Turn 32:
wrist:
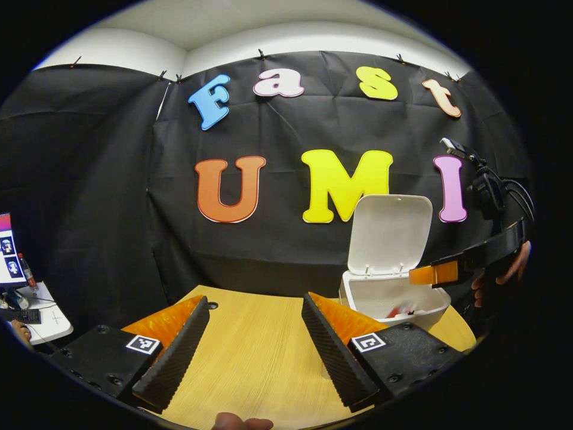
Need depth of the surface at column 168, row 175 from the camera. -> 68cm.
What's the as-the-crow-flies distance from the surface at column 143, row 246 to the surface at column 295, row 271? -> 68cm.
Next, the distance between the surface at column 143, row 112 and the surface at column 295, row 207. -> 92cm.
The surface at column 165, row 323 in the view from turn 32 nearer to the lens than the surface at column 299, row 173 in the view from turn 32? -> Yes.
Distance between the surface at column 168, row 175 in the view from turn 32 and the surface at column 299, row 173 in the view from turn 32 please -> 54cm.
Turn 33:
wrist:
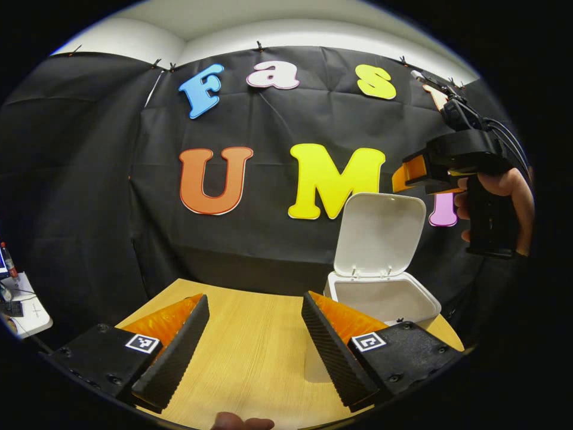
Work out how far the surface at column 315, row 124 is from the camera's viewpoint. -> 62cm.
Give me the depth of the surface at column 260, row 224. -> 66cm.
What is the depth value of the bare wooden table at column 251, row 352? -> 35cm.
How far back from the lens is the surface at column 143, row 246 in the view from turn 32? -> 68cm.
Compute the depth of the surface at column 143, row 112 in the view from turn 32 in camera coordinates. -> 62cm.
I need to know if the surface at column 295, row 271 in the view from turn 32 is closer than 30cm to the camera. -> No.
